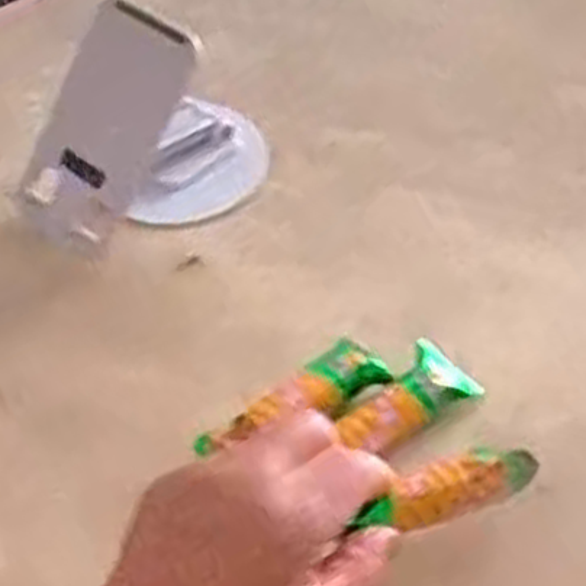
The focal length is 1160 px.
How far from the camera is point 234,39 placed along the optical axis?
66.5 cm

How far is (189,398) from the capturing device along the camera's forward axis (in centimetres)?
52.6

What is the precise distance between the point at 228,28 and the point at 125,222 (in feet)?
0.56

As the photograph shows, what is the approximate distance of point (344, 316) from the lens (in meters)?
0.54

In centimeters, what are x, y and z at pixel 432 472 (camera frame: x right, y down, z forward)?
(5.1, 6.6, 43.3)

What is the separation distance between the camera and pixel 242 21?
0.69 meters

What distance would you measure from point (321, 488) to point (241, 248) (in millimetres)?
208

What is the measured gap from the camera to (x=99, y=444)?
515 millimetres

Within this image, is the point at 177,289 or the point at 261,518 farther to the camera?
the point at 177,289

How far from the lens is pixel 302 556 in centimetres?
37.9

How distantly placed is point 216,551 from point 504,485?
117mm

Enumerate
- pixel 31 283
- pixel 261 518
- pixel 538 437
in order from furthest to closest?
pixel 31 283
pixel 538 437
pixel 261 518

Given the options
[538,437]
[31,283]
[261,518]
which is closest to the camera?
[261,518]

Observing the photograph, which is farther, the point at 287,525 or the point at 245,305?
the point at 245,305

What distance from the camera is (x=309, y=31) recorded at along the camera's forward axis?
0.71 metres

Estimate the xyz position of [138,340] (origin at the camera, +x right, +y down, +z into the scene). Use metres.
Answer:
(-0.072, 0.022, 0.533)

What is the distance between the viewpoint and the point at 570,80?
0.68 m

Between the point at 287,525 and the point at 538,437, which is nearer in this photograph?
the point at 287,525

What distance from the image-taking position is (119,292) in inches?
21.39

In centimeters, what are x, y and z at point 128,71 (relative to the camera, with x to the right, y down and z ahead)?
(-7.9, -10.5, 54.5)

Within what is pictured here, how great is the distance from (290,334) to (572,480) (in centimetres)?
13.9

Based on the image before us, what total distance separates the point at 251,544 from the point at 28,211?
10.16 inches

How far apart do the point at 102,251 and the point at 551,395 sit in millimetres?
217
